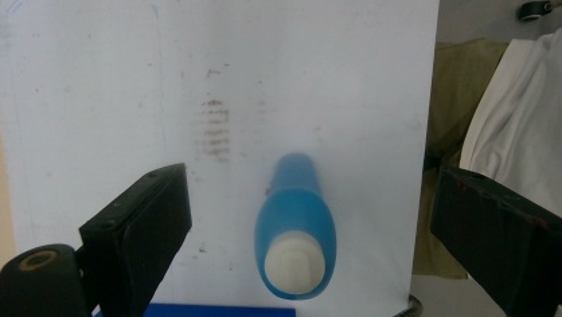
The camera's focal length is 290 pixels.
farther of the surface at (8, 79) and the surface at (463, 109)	surface at (463, 109)
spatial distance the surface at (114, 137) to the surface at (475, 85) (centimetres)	45.9
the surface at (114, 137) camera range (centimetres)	33.5
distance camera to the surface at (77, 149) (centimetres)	33.9
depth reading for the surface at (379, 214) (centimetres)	33.7
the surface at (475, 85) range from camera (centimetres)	38.6
